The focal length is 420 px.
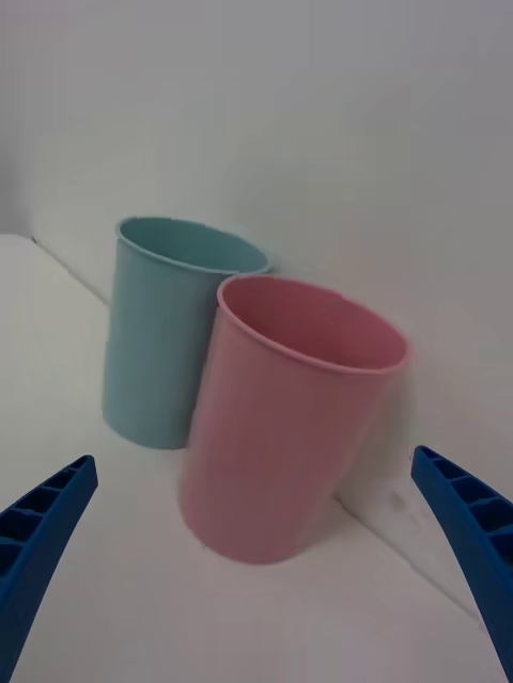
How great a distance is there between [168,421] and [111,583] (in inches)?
6.33

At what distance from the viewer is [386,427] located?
0.417m

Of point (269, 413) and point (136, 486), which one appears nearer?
point (269, 413)

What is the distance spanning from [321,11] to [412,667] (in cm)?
57.9

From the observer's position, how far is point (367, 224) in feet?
1.300

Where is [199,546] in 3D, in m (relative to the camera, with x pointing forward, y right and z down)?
(0.369, -0.047, 0.179)

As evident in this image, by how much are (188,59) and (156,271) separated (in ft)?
1.013

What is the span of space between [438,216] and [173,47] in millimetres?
390

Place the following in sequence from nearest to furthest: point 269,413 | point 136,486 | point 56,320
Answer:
1. point 269,413
2. point 136,486
3. point 56,320

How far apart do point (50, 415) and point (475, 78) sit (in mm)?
504

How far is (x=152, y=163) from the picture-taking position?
22.43 inches

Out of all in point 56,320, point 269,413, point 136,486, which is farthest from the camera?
point 56,320

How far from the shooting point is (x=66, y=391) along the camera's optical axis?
495 mm

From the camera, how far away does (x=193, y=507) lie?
377 mm

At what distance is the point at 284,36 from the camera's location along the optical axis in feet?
1.371

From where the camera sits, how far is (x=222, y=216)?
50.9cm

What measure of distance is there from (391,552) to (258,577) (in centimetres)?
15.2

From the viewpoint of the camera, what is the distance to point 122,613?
0.305m

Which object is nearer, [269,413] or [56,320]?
[269,413]

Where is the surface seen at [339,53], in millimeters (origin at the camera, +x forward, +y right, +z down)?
(390, 82, -274)

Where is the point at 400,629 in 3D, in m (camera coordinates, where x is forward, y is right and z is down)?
(0.355, 0.127, 0.244)

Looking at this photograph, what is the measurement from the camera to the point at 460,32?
0.326m
